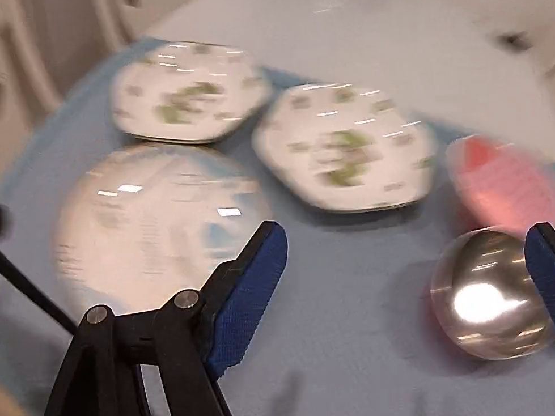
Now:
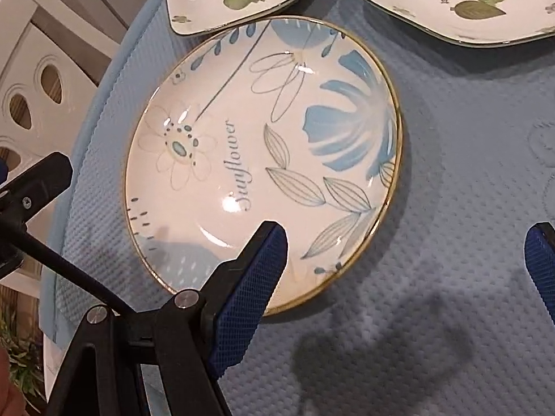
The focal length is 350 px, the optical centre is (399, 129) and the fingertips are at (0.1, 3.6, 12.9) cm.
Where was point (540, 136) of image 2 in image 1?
[363, 276]
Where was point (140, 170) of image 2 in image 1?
[73, 223]
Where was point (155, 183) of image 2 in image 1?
[86, 238]
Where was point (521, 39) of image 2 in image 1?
[359, 209]
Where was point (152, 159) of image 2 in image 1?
[85, 219]
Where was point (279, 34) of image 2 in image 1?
[194, 161]
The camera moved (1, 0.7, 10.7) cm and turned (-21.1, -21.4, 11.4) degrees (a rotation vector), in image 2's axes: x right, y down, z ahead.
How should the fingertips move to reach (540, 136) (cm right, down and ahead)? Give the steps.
Same point in image 1: (363, 276)
Lens distortion: too large to triangulate
Depth by eye ≈ 20.4 cm
Right of the camera ≈ 8.7 cm
Down from the camera ≈ 0.4 cm
Offset = (right, down, depth) - fingertips = (8.7, 0.4, 20.4) - (0.1, 3.6, 12.9) = (8.6, -3.2, 7.5) cm
Between the fingers? no
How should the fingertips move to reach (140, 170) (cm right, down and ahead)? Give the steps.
Same point in image 1: (73, 223)
Lens distortion: too large to triangulate
Depth by eye ≈ 20.2 cm
Right of the camera ≈ -18.9 cm
Down from the camera ≈ 3.0 cm
Offset = (right, down, depth) - fingertips = (-18.9, 3.0, 20.2) - (0.1, 3.6, 12.9) = (-19.0, -0.6, 7.3) cm
Between the fingers? no
